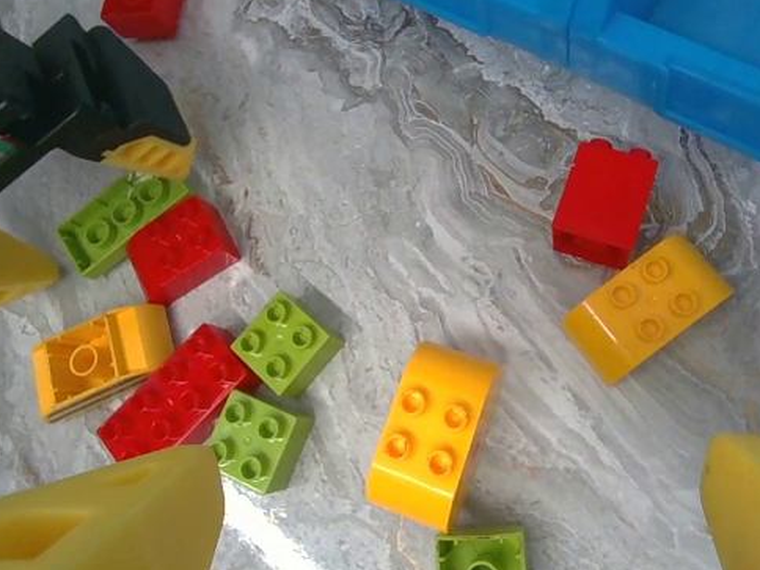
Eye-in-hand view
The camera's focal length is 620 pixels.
Hey, how wide's the orange brick at pixel <649, 308>?
Answer:
roughly 3.1 centimetres
Give me the depth of the red brick at pixel <605, 200>.
Answer:
roughly 23.5 centimetres
What's the grasp width for the red brick at pixel <605, 200>?
Answer:
roughly 3.2 centimetres
How far apart are the orange brick at pixel <649, 308> and the red brick at pixel <605, 200> in real space, point to point?
Answer:
roughly 4.4 centimetres
What length does the red brick at pixel <605, 200> have?
Answer:
roughly 4.8 centimetres
